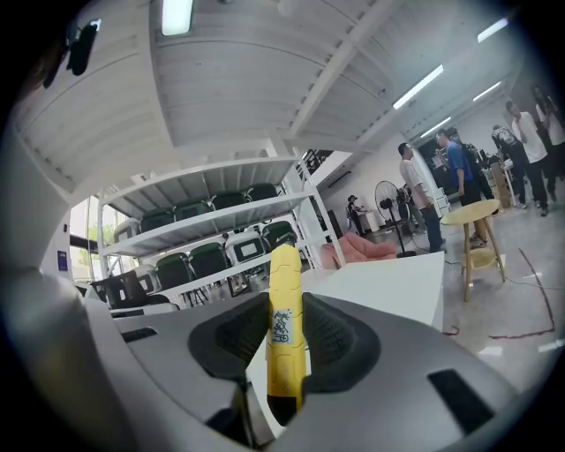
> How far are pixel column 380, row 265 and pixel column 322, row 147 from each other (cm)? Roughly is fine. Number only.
299
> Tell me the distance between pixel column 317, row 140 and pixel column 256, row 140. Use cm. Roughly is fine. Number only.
137
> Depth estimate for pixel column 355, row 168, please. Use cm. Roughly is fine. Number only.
463
